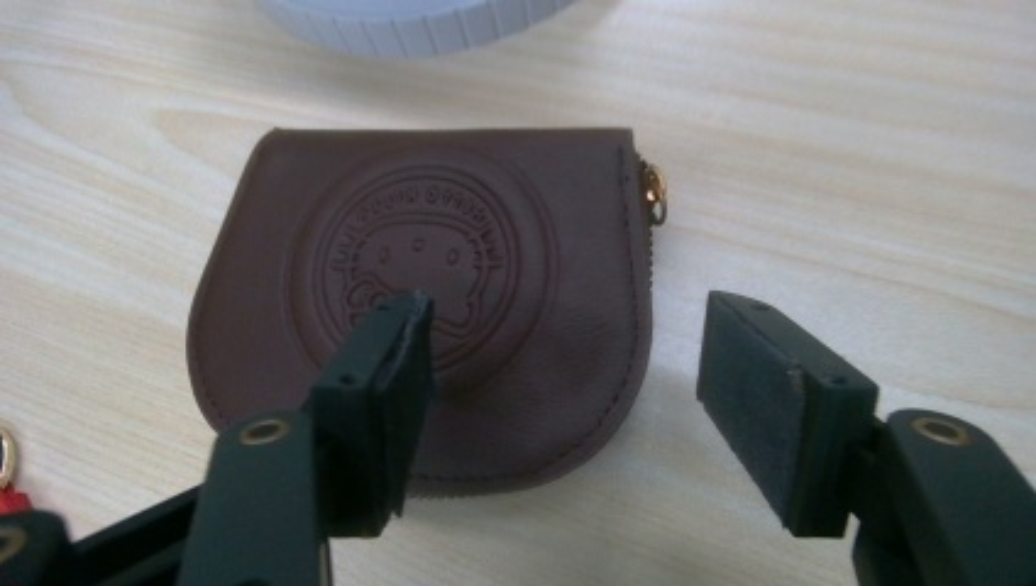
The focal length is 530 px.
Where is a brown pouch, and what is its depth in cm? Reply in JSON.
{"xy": [497, 218], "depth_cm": 12.0}
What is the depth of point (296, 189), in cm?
13.2
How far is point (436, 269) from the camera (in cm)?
11.9
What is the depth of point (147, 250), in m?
0.166
